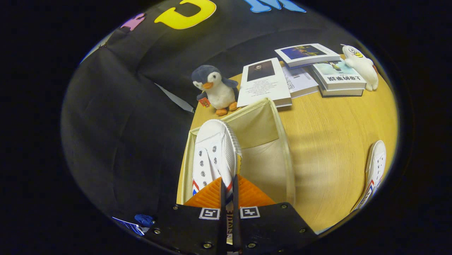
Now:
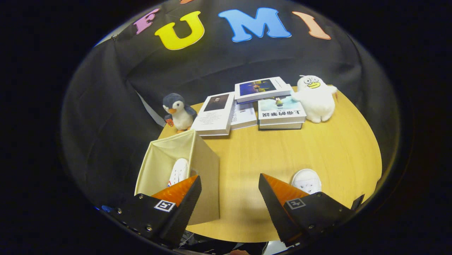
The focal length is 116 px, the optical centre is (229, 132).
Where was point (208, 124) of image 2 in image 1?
[262, 94]
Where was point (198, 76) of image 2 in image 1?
[223, 48]
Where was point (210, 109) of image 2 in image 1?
[255, 78]
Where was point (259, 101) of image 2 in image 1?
[314, 65]
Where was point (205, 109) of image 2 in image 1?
[248, 79]
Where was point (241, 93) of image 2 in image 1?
[290, 57]
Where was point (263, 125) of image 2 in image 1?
[330, 91]
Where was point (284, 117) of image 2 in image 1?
[350, 82]
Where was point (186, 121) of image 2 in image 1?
[227, 96]
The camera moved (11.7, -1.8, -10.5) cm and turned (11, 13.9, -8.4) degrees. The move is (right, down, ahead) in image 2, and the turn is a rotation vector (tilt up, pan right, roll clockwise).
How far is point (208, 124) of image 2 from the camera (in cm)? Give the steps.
Match in image 1: (262, 94)
Lens distortion: too large to triangulate
Depth by eye ≈ 45.7 cm
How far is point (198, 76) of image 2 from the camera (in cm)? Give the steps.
Match in image 1: (223, 48)
Lens distortion: too large to triangulate
Depth by eye ≈ 68.9 cm
